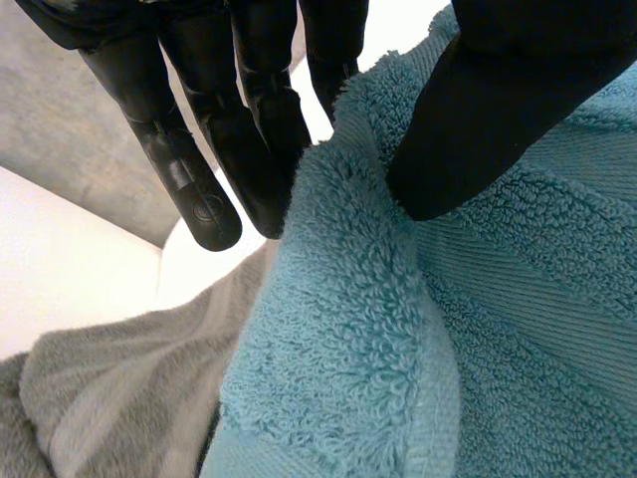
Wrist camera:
(1) Check whether the distance from the camera to the surface at (x=0, y=128) is below 1 meter. Yes or no?
Solution: yes
(2) Give a pixel on the grey towel, and its distance along the optical axis in m.
Solution: (x=110, y=399), 0.233 meters
(3) If I'm looking through this camera, how far away is the surface at (x=198, y=462), in m?
Solution: 0.190
